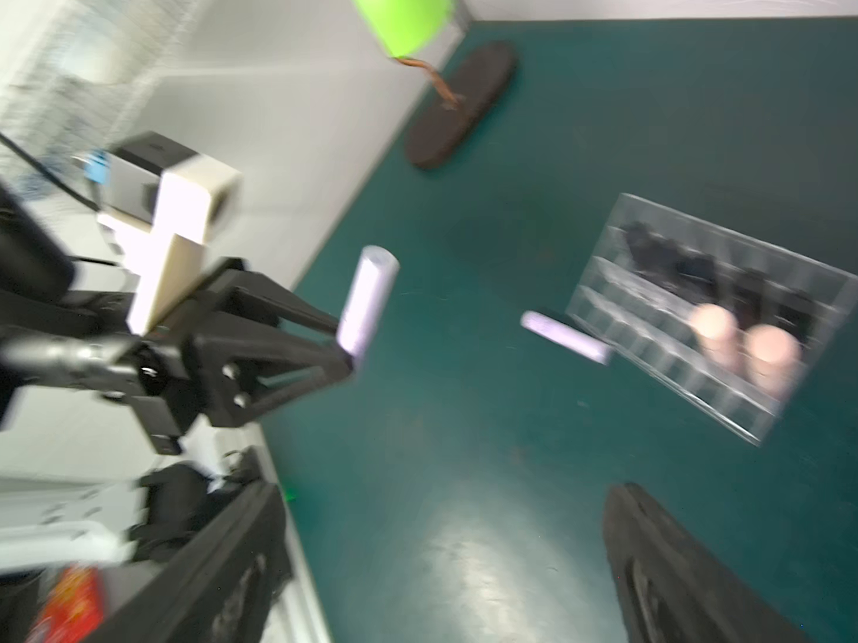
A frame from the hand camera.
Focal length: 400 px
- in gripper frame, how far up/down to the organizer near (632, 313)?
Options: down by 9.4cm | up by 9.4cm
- down by 9.4cm
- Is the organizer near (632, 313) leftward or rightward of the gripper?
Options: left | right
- right
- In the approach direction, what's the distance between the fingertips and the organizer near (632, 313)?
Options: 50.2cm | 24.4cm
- 24.4cm
